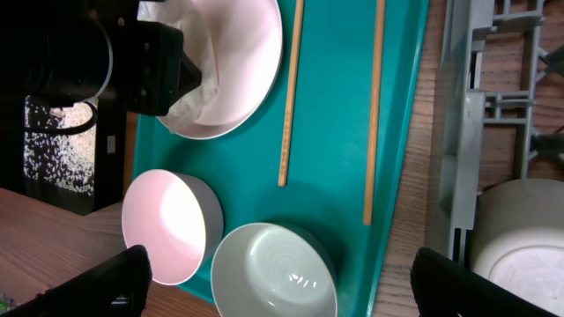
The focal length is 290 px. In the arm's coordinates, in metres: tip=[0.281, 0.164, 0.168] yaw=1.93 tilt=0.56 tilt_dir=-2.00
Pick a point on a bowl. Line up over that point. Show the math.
Bowl: pixel (273, 271)
Where the gripper would land: (358, 189)
Gap right in the picture ≈ -0.082 m
Gap up in the picture ≈ -0.090 m
Picture right, in the arm's axes = (cos(yaw), sin(yaw)) = (cos(1.93), sin(1.93)) = (-0.352, 0.936)
Picture up, in the arm's axes = (-sin(yaw), cos(yaw)) = (-0.936, -0.352)
Move = gap right × picture right + gap up × picture up = -0.082 × (-0.352, 0.936) + (-0.090) × (-0.936, -0.352) = (0.113, -0.045) m
Goal = tip + move = (0.281, 0.164) + (0.113, -0.045) = (0.394, 0.119) m
Length of the move = √(0.113² + (-0.045)²) = 0.122 m
Lined up already (within 0.02 m)? 0.122 ≥ 0.02, so no
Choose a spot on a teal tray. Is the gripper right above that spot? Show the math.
Teal tray: pixel (233, 161)
Where the gripper would land: (358, 189)
Gap right in the picture ≈ -0.131 m
Gap up in the picture ≈ 0.020 m
Picture right, in the arm's axes = (cos(yaw), sin(yaw)) = (cos(1.93), sin(1.93)) = (-0.352, 0.936)
Picture up, in the arm's axes = (-sin(yaw), cos(yaw)) = (-0.936, -0.352)
Move = gap right × picture right + gap up × picture up = -0.131 × (-0.352, 0.936) + 0.020 × (-0.936, -0.352) = (0.027, -0.130) m
Goal = tip + move = (0.281, 0.164) + (0.027, -0.130) = (0.308, 0.034) m
Length of the move = √(0.027² + (-0.130)²) = 0.133 m
Lined up (within 0.02 m)? 0.133 ≥ 0.02, so no
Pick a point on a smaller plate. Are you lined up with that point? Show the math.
Smaller plate: pixel (243, 21)
Where the gripper would land: (358, 189)
Gap right in the picture ≈ -0.118 m
Gap up in the picture ≈ 0.165 m
Picture right, in the arm's axes = (cos(yaw), sin(yaw)) = (cos(1.93), sin(1.93)) = (-0.352, 0.936)
Picture up, in the arm's axes = (-sin(yaw), cos(yaw)) = (-0.936, -0.352)
Move = gap right × picture right + gap up × picture up = -0.118 × (-0.352, 0.936) + 0.165 × (-0.936, -0.352) = (-0.113, -0.169) m
Goal = tip + move = (0.281, 0.164) + (-0.113, -0.169) = (0.168, -0.005) m
Length of the move = √((-0.113)² + (-0.169)²) = 0.203 m
Lined up (within 0.02 m)? 0.203 ≥ 0.02, so no
